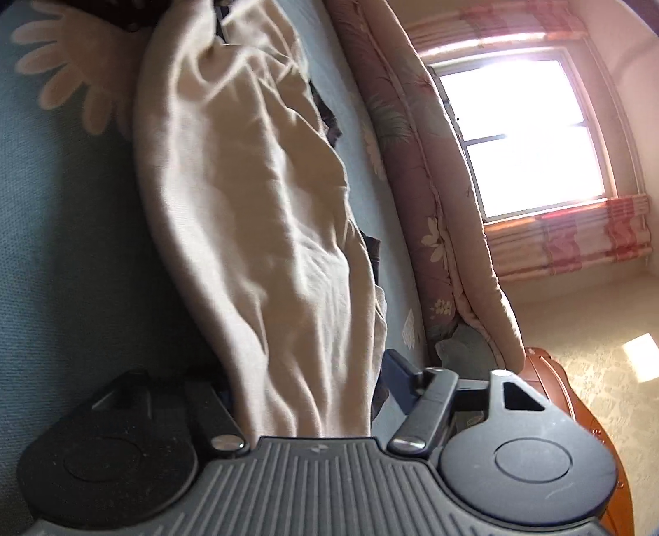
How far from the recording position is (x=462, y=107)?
2.049 metres

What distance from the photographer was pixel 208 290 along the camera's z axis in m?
0.105

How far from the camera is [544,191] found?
76.39 inches

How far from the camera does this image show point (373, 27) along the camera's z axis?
68.8cm

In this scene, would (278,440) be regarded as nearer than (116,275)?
Yes

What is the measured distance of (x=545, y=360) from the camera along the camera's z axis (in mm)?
1229

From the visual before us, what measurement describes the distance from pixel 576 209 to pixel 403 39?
1984 millimetres

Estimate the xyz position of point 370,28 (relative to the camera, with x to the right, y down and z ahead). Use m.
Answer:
(0.158, -0.782, 0.693)

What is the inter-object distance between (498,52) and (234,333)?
2.914 metres

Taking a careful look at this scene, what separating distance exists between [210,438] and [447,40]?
268.9 cm

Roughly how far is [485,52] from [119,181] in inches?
111.52

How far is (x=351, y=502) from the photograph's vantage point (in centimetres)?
4.3

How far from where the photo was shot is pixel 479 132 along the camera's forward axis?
6.734 ft

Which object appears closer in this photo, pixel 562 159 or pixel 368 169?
pixel 368 169

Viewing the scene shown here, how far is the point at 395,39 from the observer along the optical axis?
2.235ft

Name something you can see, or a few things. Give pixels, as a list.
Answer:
- bright window (523, 135)

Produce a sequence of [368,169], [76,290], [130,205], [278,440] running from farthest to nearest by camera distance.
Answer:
1. [368,169]
2. [130,205]
3. [76,290]
4. [278,440]

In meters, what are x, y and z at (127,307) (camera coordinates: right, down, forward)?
(-0.074, 0.009, 0.101)
